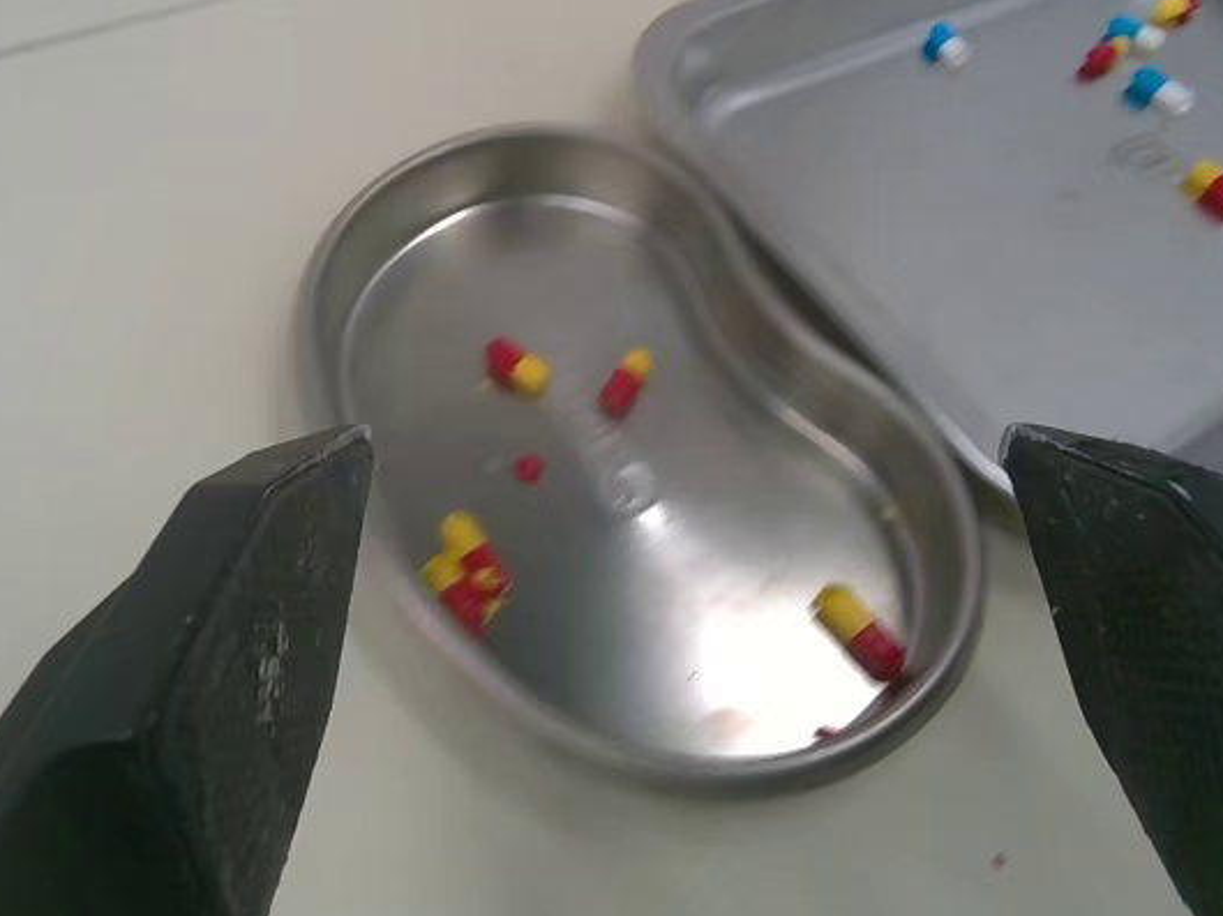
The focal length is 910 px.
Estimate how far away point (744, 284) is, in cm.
22.5
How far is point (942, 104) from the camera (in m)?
0.307
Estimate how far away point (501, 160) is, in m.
0.247
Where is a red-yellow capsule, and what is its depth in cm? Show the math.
Position in the image: (838, 610)
Opposite edges: (822, 592), (899, 675)
Span in the image = √((899 − 822)² + (675 − 592)²) = 113 px
Actual span ≈ 2.2 cm
Distance from the camera = focal length × actual span / span in the image = 910 × 2.2 / 113 = 17.7 cm
